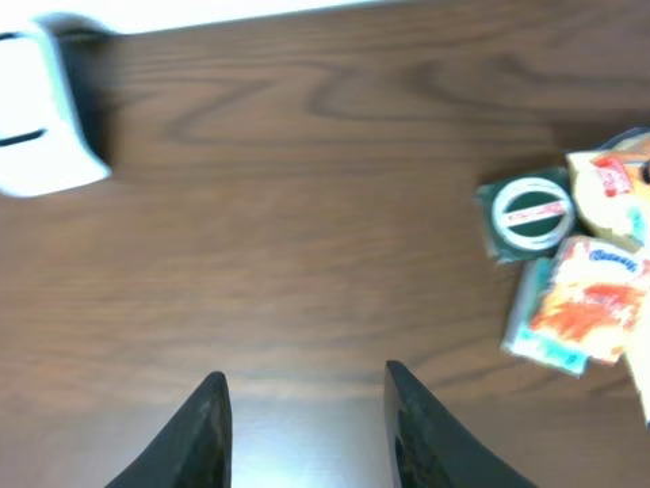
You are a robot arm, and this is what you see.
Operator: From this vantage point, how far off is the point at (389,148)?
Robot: 393 millimetres
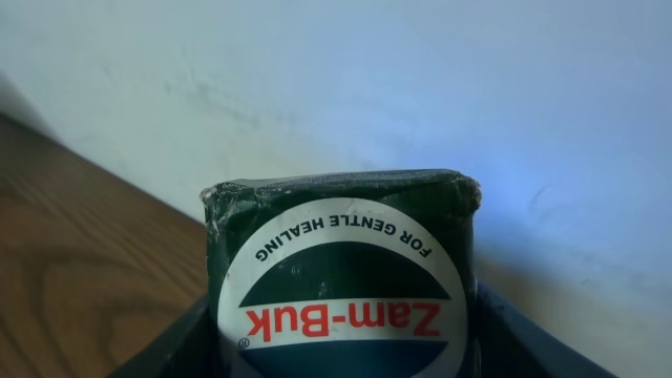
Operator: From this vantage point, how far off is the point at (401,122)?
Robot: 176 millimetres
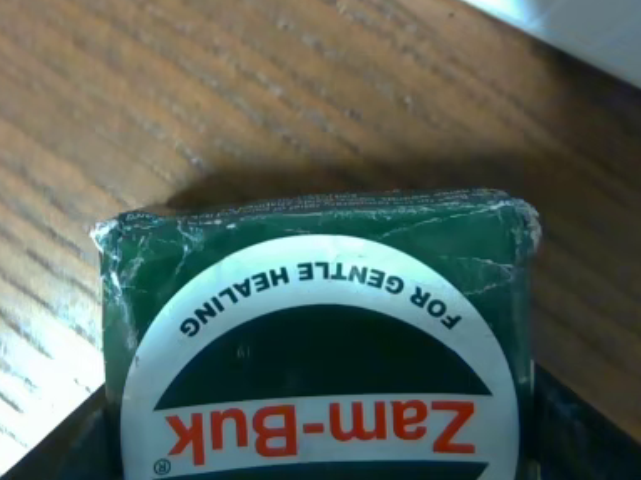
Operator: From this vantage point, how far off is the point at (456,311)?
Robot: 71 millimetres
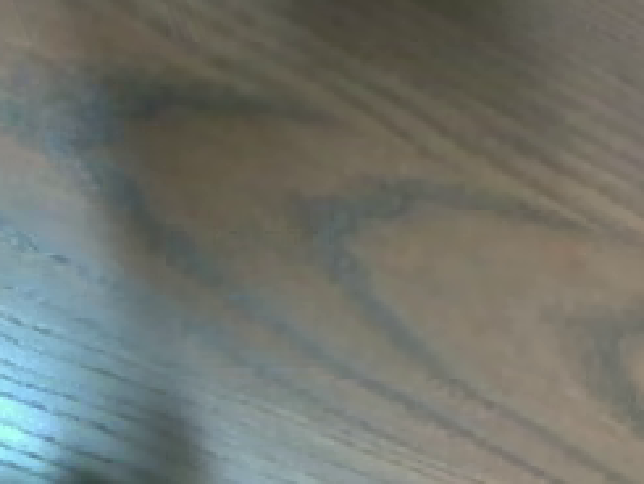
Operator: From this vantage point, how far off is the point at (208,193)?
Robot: 278 millimetres
